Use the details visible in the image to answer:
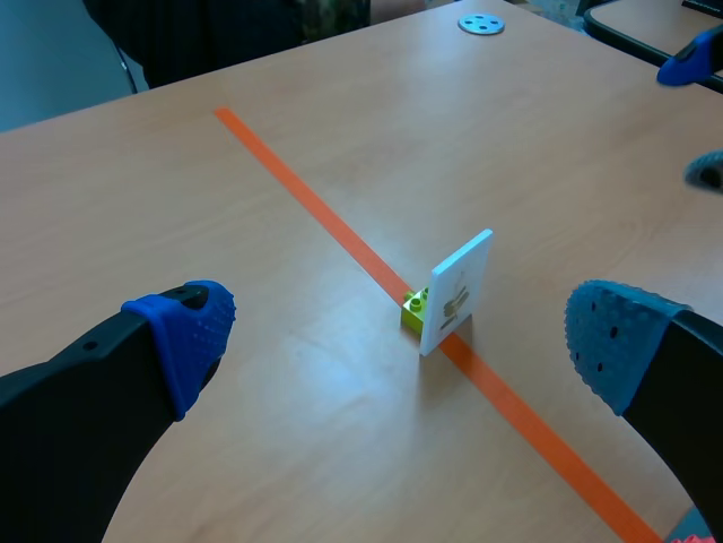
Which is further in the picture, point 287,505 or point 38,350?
point 38,350

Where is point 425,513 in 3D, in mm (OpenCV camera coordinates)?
(37, 142, 269)

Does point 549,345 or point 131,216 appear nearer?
point 549,345

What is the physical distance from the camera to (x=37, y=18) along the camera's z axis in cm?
73.4

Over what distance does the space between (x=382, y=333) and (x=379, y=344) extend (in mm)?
10

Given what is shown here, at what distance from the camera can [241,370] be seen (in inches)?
12.66

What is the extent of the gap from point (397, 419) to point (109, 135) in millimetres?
434

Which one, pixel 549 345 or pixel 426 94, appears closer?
pixel 549 345

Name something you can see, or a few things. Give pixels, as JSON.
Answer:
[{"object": "small green brick", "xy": [417, 311]}]

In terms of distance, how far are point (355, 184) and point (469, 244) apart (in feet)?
0.61

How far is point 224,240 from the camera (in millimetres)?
395

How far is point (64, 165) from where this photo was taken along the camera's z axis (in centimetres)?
45.0

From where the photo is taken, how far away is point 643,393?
3.47 inches

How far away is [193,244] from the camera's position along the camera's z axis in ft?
1.28

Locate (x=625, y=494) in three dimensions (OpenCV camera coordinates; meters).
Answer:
(0.164, 0.136, 0.277)

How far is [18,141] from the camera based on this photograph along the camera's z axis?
47.2 cm

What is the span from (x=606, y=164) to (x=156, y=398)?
0.51m

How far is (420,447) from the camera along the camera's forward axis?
0.958 ft
